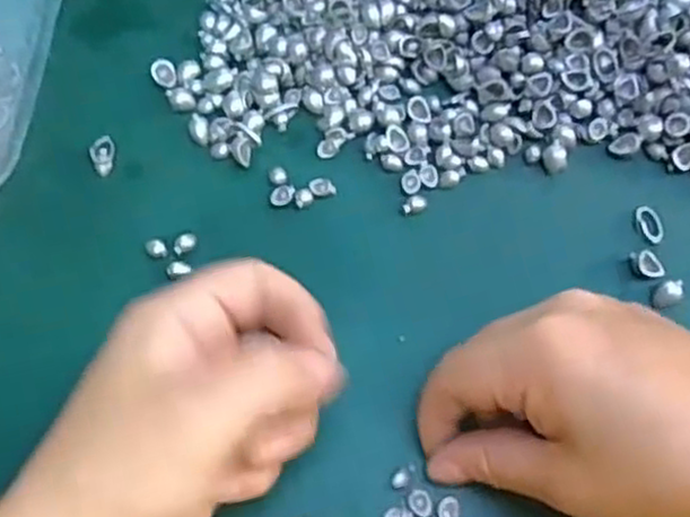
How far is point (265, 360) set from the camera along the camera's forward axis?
0.21 metres

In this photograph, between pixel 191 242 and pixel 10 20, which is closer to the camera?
pixel 191 242

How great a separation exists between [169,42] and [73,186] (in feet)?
0.27

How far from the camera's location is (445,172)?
335mm

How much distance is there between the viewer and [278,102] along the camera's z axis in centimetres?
34.2

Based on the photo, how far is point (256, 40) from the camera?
0.35 metres

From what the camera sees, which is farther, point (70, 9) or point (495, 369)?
point (70, 9)

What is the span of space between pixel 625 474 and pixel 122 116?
25.1 centimetres

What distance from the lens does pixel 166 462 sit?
0.670 feet

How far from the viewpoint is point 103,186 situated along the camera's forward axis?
0.34m

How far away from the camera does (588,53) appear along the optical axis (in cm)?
34.1

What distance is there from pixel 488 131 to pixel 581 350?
13.5cm

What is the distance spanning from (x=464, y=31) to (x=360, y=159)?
7.5cm

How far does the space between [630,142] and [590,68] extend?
0.04m

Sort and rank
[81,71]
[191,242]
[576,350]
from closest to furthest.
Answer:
[576,350], [191,242], [81,71]

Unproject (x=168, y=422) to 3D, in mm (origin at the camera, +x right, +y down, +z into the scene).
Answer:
(-46, 43, 203)

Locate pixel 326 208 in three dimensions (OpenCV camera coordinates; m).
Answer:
(-0.008, -0.021, 0.329)

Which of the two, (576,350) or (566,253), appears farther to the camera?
(566,253)

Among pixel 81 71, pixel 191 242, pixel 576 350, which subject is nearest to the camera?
pixel 576 350

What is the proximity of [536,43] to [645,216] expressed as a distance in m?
0.09

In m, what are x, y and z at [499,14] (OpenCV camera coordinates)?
(0.068, -0.108, 0.345)

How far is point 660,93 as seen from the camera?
1.117ft

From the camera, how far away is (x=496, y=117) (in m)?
0.34
